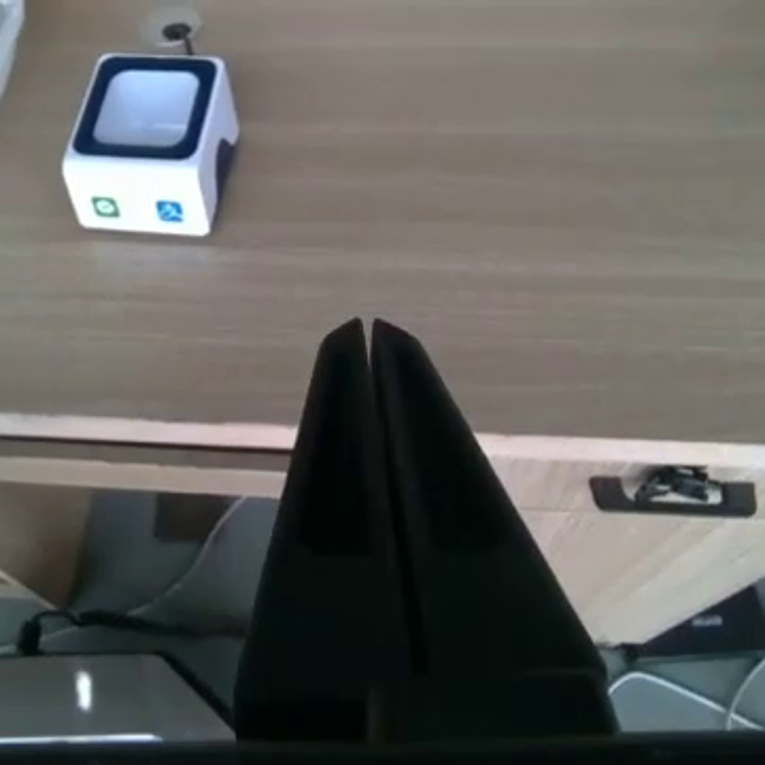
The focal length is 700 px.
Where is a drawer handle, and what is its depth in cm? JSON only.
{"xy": [676, 491], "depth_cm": 45.7}
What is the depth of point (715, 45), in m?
0.599
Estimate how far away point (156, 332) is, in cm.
45.0
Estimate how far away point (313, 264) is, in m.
0.477
